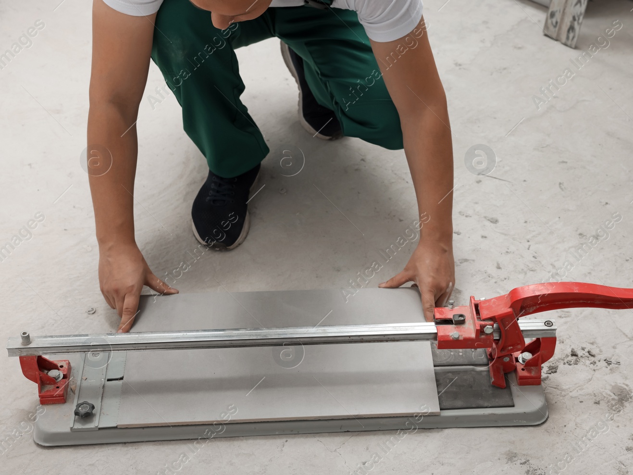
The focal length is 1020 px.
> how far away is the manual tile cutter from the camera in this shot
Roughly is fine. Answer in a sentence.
The depth of the manual tile cutter is 4 feet.
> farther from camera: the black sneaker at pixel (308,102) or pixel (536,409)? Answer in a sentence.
Between the black sneaker at pixel (308,102) and pixel (536,409), the greater distance from the camera belongs to the black sneaker at pixel (308,102).
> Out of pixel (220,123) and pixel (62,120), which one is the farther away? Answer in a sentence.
Between pixel (220,123) and pixel (62,120), the object deeper in the scene is pixel (62,120).
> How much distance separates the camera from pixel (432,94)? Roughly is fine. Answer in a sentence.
The camera sees pixel (432,94) at a depth of 5 feet.
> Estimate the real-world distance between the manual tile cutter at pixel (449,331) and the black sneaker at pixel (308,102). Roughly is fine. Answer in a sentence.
Measured in 3D, the distance from the manual tile cutter at pixel (449,331) to the black sneaker at pixel (308,102) is 2 feet.
